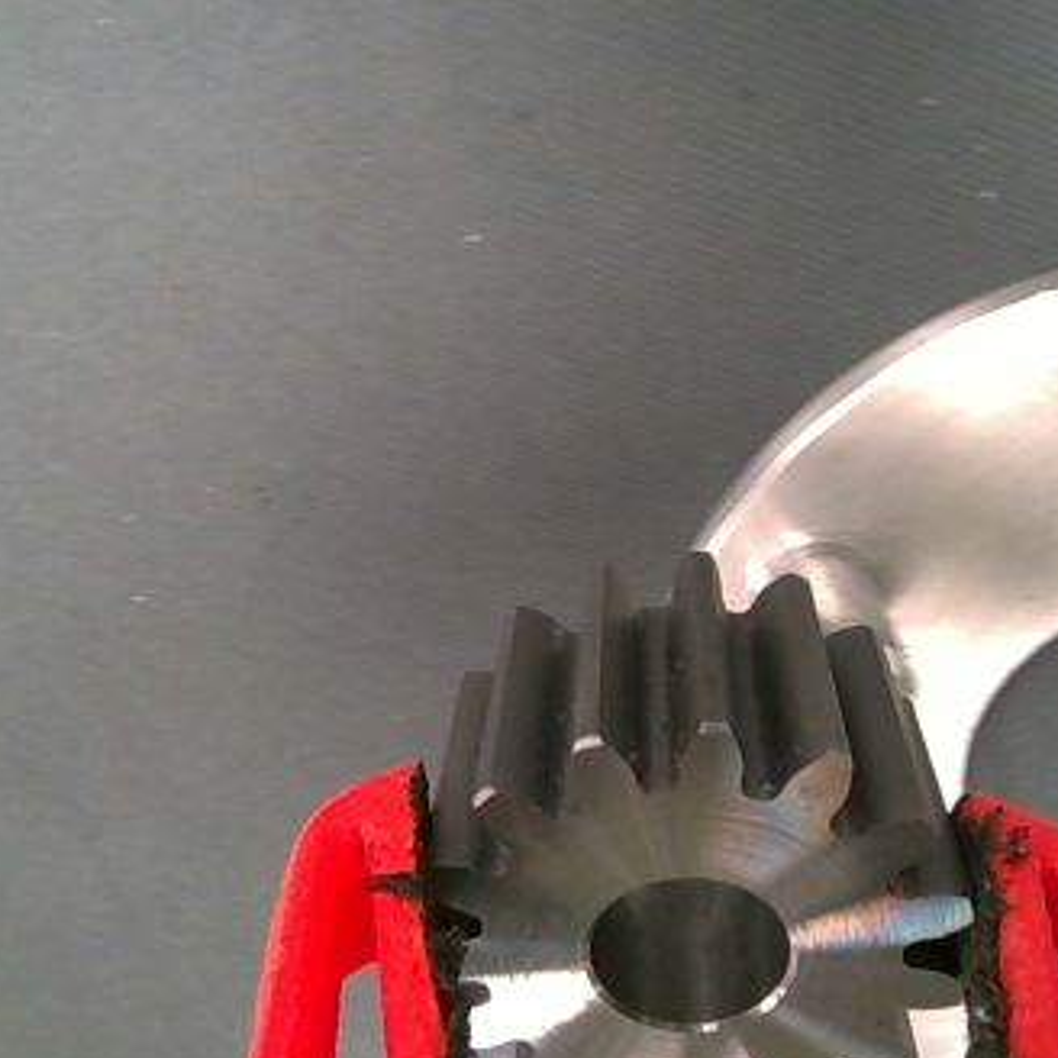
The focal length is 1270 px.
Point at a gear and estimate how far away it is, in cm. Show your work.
Pixel: (695, 846)
Edges: (453, 906), (937, 791)
Span in pixels = √((937 − 453)² + (906 − 791)²) = 497 px
Actual span ≈ 3.5 cm
Depth = focal length × actual span ÷ span in pixels = 1270 × 3.5 ÷ 497 = 8.9 cm
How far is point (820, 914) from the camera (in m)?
0.088
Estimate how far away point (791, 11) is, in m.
0.144
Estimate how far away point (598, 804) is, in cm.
8.5
